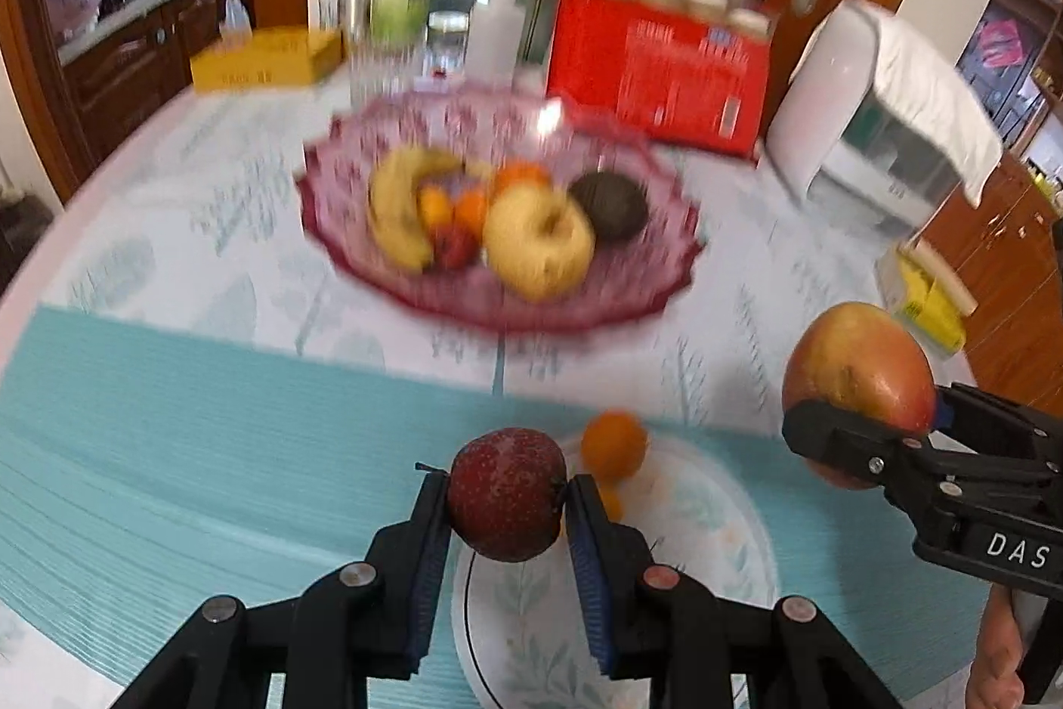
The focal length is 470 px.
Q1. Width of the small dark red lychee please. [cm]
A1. 2.7 cm

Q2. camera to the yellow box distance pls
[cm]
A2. 40.2 cm

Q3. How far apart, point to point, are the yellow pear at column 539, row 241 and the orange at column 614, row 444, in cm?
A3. 12.2 cm

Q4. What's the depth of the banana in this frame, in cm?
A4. 27.4 cm

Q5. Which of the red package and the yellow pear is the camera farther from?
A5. The red package

